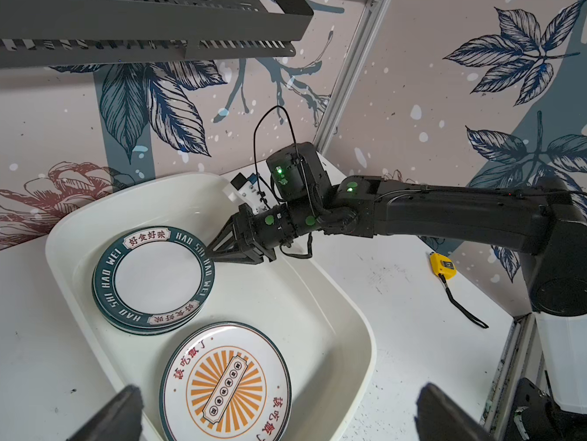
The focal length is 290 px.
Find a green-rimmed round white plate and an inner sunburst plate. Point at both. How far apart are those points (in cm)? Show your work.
Green-rimmed round white plate: pixel (153, 272), depth ≈ 49.7 cm
Inner sunburst plate: pixel (226, 389), depth ≈ 42.3 cm
Offset across the image ≈ 19.9 cm
Depth offset = 49.7 - 42.3 = 7.4 cm
Straight-line distance = sqrt(offset across the image^2 + depth offset^2) = sqrt(19.9^2 + 7.4^2) = 21.2 cm
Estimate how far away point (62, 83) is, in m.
0.413
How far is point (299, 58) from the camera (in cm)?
70.6
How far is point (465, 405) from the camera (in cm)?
52.6
